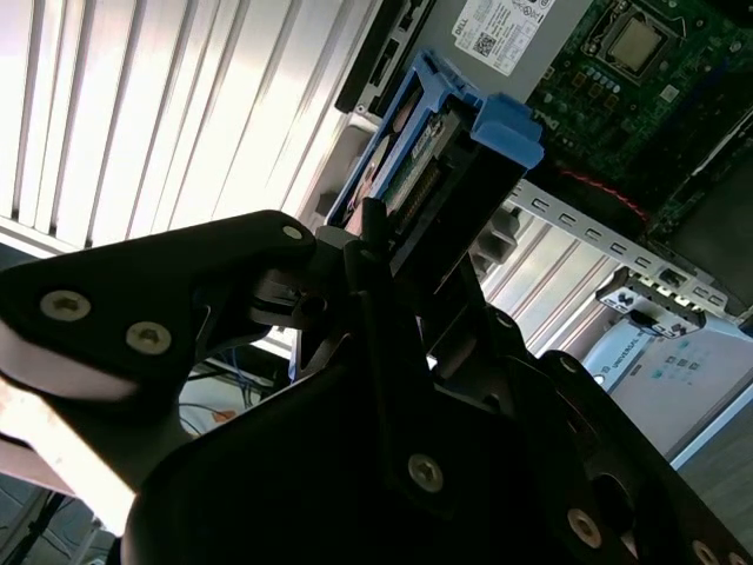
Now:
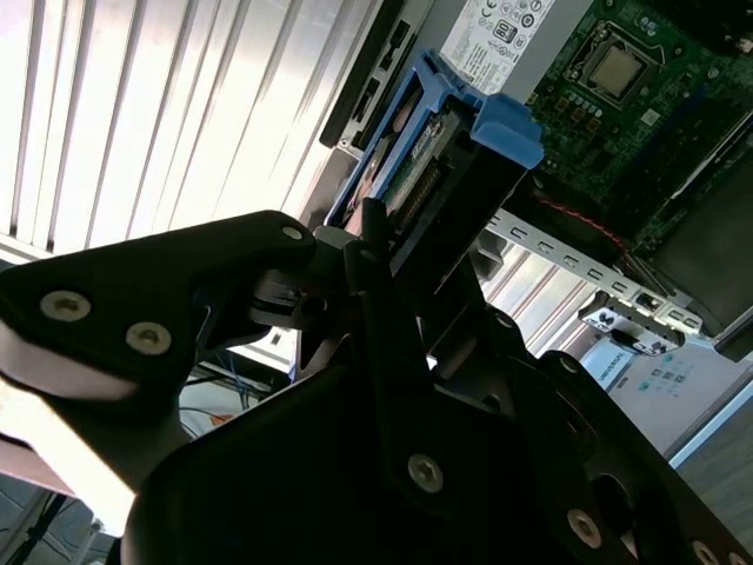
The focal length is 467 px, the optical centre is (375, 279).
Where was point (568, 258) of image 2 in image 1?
[591, 231]
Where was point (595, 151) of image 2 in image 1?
[612, 129]
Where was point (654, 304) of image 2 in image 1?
[678, 280]
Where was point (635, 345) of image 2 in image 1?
[654, 327]
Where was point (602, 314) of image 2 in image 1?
[622, 294]
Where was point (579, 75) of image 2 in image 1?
[597, 49]
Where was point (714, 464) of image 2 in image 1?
[718, 461]
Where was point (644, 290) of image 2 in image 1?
[668, 265]
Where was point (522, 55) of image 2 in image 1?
[546, 17]
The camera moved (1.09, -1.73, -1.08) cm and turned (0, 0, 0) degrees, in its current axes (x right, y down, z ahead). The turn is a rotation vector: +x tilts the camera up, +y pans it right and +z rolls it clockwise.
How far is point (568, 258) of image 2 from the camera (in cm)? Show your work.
Same point in image 1: (591, 231)
Lens distortion: small
Corrected for the turn = (591, 231) rotated by (0, 0, 0) degrees = (591, 231)
Disparity in y = 231 - 258 = -27 px
Pixels from centre = 231 - 279 = -48 px
Depth = (focal length * move down - pixels from centre * move ahead) / disparity = (467 * (-1.73) - (-48) * (-1.08)) / (-27) = (-807.91 - 51.84) / (-27) = -859.75 / (-27) = 31.8 cm
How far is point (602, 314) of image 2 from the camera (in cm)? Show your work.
Same point in image 1: (622, 294)
Lens distortion: small
Corrected for the turn = (622, 294) rotated by (0, 0, 0) degrees = (622, 294)
Disparity in x = 622 - 602 = 20 px
Pixels from centre = 622 - 375 = 247 px
Depth = (focal length * move right - pixels from centre * move ahead) / disparity = (467 * 1.09 - 247 * (-1.08)) / 20 = (509.03 - (-266.76)) / 20 = 775.79 / 20 = 38.8 cm
